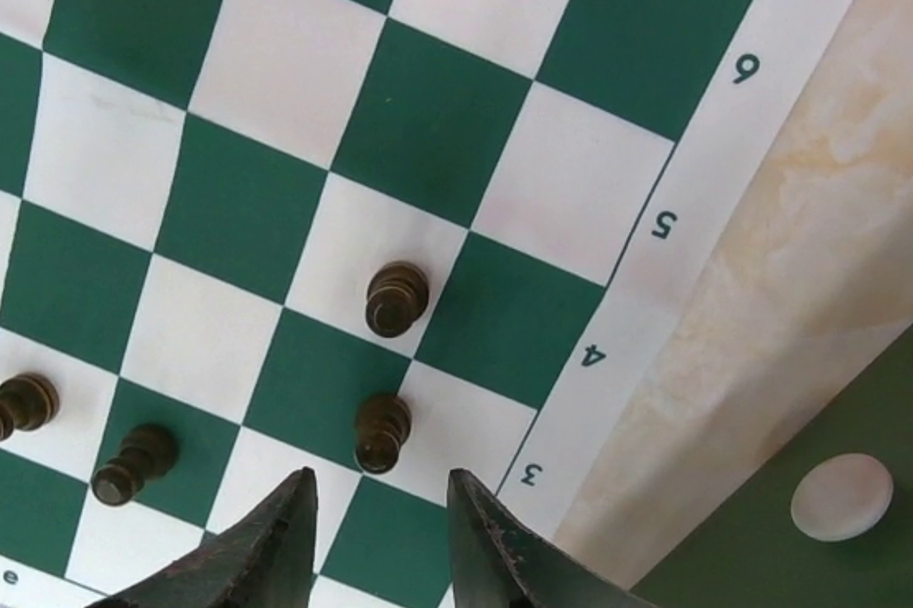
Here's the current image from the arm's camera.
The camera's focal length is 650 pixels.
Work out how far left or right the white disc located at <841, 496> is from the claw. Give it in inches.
I need to move sideways to line up with the white disc located at <841, 496>, and the move is 3.9 in right.

